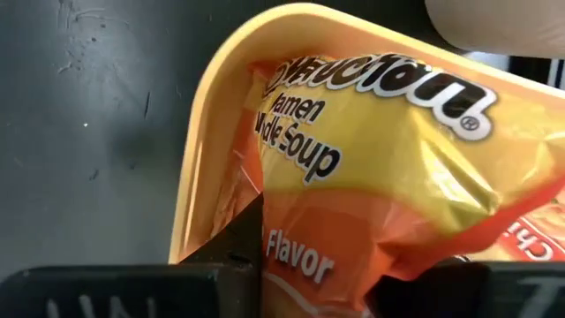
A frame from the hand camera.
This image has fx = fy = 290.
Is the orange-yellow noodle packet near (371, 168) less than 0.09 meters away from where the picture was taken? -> yes
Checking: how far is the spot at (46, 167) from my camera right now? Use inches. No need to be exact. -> 5 inches
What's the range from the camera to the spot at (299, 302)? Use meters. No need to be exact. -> 0.06 meters
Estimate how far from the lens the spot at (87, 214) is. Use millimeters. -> 148 millimeters
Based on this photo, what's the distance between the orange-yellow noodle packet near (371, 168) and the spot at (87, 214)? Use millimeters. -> 151 millimeters
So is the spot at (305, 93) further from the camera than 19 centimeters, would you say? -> no
